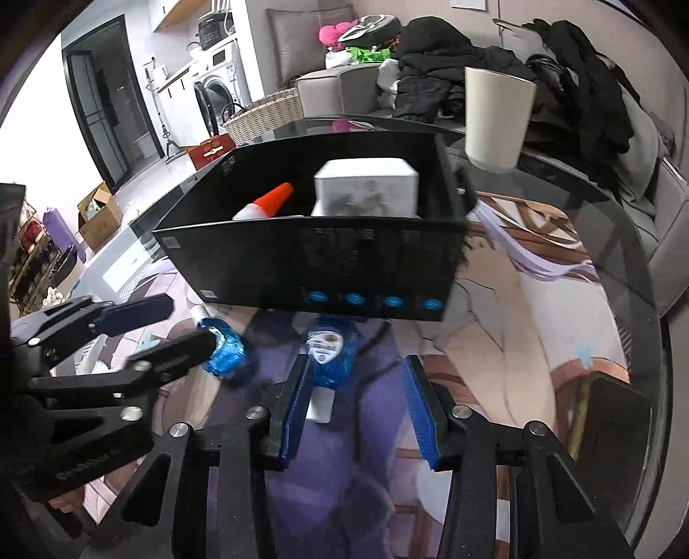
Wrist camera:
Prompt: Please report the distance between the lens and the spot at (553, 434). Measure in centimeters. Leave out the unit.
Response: 5.7

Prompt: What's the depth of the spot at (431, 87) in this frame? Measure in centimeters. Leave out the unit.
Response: 57.5

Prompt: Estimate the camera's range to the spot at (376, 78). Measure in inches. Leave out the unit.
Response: 26.8

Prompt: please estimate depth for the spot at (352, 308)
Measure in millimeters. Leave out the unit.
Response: 155

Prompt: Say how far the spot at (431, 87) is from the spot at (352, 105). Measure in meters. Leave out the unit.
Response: 0.254

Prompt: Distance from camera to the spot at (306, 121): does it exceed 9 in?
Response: yes

